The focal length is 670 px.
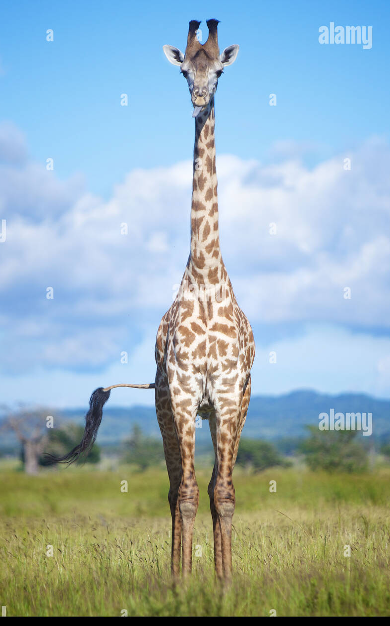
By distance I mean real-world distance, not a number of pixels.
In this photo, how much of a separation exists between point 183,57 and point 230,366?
11.1 feet

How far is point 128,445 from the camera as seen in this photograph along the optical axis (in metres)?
56.2

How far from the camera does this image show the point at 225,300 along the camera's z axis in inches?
277

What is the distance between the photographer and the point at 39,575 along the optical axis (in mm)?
7378

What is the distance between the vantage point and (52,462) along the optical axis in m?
8.92

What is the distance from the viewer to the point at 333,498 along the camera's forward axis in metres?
15.1

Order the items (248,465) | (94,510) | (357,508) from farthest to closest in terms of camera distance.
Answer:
(248,465)
(94,510)
(357,508)

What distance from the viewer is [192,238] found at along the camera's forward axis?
7099 mm

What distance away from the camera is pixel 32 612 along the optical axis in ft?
20.0

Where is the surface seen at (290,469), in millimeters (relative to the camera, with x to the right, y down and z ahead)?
(3865, 6340, 27019)

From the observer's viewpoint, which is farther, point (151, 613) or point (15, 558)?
point (15, 558)

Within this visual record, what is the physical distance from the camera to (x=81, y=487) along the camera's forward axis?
955 inches

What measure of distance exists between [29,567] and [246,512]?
305 inches

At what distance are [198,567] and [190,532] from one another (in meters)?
1.13

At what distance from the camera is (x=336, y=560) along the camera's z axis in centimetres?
715

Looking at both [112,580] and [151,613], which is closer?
[151,613]

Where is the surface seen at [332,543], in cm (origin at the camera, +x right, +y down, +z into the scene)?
(168, 283, 815)

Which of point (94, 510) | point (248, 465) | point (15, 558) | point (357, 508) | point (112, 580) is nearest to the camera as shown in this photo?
point (112, 580)

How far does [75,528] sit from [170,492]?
392 cm

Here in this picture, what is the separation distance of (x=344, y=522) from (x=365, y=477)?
8010mm

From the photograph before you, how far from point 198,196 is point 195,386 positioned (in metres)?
2.01

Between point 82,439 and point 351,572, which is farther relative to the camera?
point 82,439

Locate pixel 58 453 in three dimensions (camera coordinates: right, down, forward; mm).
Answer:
(-9816, 10140, 48038)
